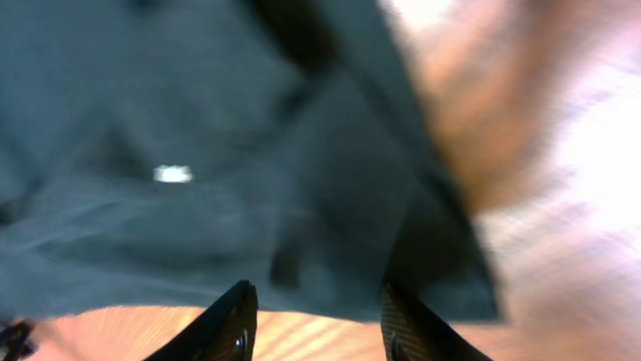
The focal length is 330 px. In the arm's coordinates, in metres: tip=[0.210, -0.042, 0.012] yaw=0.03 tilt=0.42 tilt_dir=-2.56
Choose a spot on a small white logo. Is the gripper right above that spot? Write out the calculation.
Small white logo: at (167, 174)
Where the gripper would land: (341, 242)
Gap right in the image ≈ -0.073 m
Gap up in the image ≈ 0.009 m
Image right, in the arm's axes = (cos(yaw), sin(yaw)) = (cos(0.03), sin(0.03)) = (1.000, 0.030)
Image up, in the arm's axes = (-sin(yaw), cos(yaw)) = (-0.030, 1.000)
Move = gap right × image right + gap up × image up = -0.073 × (1.000, 0.030) + 0.009 × (-0.030, 1.000) = (-0.073, 0.007) m
Goal = tip + move = (0.210, -0.042) + (-0.073, 0.007) = (0.137, -0.035) m
Length of the move = √((-0.073)² + 0.007²) = 0.073 m
Lined up (within 0.02 m)? 0.073 ≥ 0.02, so no
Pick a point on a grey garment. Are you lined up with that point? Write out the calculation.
Grey garment: at (147, 84)
Where the gripper would land: (341, 242)
Gap right in the image ≈ -0.070 m
Gap up in the image ≈ 0.046 m
Image right, in the arm's axes = (cos(yaw), sin(yaw)) = (cos(0.03), sin(0.03)) = (1.000, 0.030)
Image up, in the arm's axes = (-sin(yaw), cos(yaw)) = (-0.030, 1.000)
Move = gap right × image right + gap up × image up = -0.070 × (1.000, 0.030) + 0.046 × (-0.030, 1.000) = (-0.071, 0.044) m
Goal = tip + move = (0.210, -0.042) + (-0.071, 0.044) = (0.139, 0.002) m
Length of the move = √((-0.071)² + 0.044²) = 0.084 m
Lined up (within 0.02 m)? 0.084 ≥ 0.02, so no
